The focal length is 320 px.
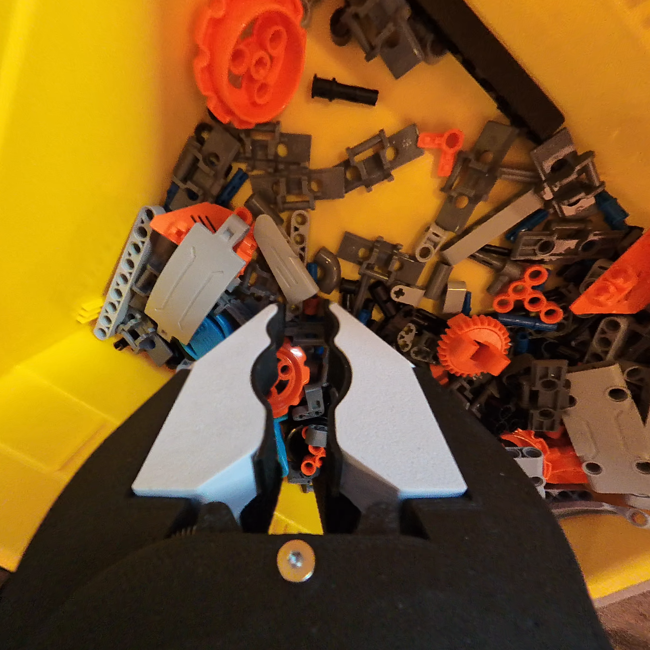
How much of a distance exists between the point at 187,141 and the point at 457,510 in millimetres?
144

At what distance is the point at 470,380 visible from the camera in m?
0.156

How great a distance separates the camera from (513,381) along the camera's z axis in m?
0.152

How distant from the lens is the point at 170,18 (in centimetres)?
8.4

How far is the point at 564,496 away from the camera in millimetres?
170

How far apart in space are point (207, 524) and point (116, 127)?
4.20 inches

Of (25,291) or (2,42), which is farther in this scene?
(25,291)

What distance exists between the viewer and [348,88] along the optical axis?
11.7 centimetres

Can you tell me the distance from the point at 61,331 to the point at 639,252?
233 mm

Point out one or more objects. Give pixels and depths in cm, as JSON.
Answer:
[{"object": "light grey curved panel", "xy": [286, 266], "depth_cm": 13.5}, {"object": "black pin", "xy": [342, 92], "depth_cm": 11.8}, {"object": "orange gear", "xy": [472, 345], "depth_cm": 13.5}, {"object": "yellow bin", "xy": [45, 157], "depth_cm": 7.8}, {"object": "large orange toothed wheel", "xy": [250, 48], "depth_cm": 10.1}]

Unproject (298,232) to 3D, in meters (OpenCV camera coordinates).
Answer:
(-0.012, -0.038, 0.137)

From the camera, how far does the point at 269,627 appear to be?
1.65 inches

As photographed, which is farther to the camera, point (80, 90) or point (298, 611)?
point (80, 90)

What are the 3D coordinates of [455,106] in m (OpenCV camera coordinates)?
(0.047, -0.079, 0.124)

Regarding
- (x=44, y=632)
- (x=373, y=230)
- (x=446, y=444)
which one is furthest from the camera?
(x=373, y=230)

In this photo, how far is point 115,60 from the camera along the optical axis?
0.078 m

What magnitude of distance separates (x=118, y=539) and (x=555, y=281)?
174 mm

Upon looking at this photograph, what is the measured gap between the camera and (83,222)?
10.5cm
